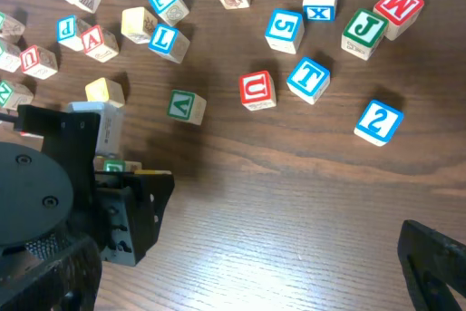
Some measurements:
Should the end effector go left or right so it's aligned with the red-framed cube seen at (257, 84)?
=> Hmm, right.
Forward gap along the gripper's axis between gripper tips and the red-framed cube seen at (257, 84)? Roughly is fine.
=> 217 mm more.
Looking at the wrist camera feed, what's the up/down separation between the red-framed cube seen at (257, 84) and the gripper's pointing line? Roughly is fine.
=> About 6 mm up.
